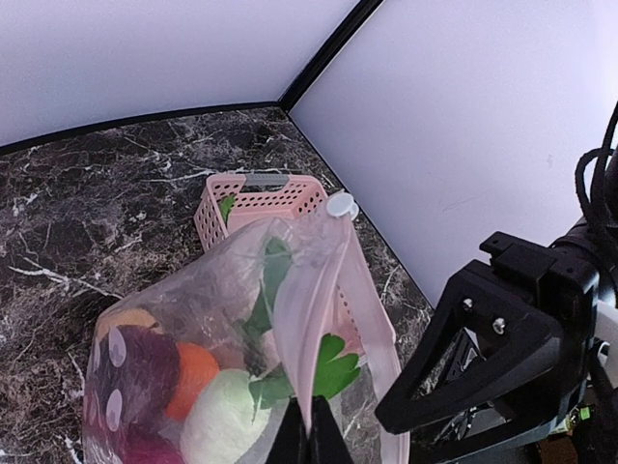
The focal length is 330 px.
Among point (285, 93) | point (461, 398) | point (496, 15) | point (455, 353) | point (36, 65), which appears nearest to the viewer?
point (461, 398)

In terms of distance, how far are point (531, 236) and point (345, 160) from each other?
1.543ft

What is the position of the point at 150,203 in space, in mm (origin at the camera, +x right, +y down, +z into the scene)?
(-213, -42, 435)

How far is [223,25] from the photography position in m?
0.466

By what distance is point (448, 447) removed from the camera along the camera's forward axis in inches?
5.21

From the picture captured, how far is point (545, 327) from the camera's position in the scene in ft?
0.308

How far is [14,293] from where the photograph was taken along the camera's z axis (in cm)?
26.8

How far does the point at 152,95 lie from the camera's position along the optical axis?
0.502 m

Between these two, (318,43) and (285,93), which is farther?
(285,93)

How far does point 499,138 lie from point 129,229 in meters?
0.672

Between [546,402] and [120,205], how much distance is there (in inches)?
18.99

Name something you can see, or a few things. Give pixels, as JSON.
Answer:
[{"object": "zipper", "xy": [314, 309]}]

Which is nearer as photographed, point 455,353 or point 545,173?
point 545,173

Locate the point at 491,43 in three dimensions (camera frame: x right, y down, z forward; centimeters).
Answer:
(38.0, -37.6, 50.7)

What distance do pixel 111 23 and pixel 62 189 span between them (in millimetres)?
231

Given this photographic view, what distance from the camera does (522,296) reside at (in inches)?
4.49

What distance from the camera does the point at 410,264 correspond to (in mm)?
775

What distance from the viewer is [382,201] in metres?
0.771
